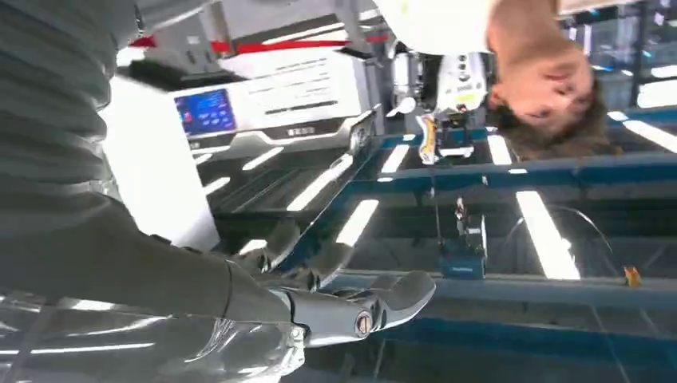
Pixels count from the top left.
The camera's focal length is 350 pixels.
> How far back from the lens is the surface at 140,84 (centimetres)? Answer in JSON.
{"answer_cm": 119.0}
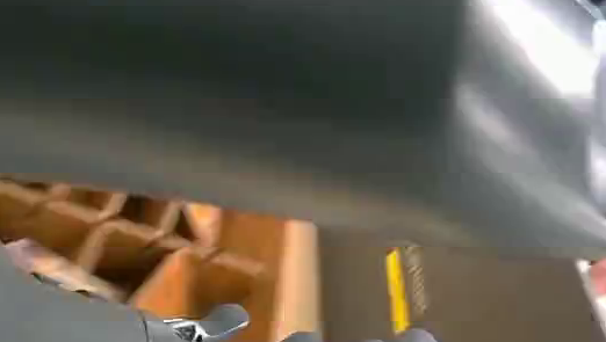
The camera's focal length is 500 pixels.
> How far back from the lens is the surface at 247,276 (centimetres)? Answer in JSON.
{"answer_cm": 26.3}
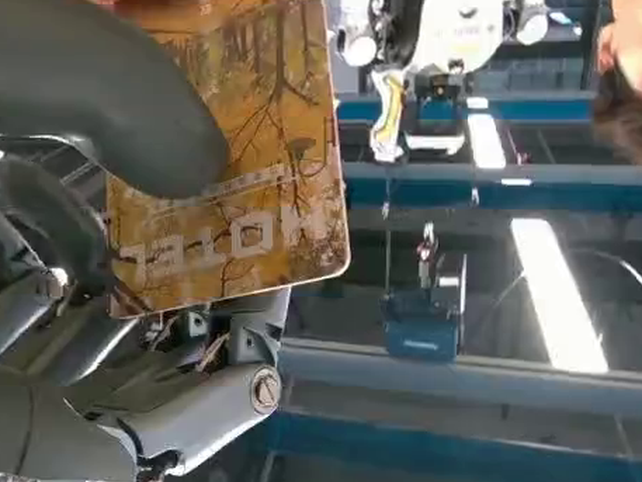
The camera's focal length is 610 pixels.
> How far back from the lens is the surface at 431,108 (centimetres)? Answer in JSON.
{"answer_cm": 213.9}
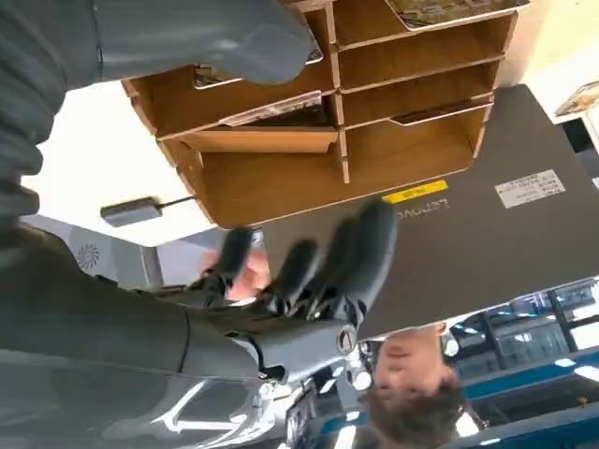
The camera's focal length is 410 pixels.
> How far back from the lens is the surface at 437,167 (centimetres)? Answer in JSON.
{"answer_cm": 29.0}
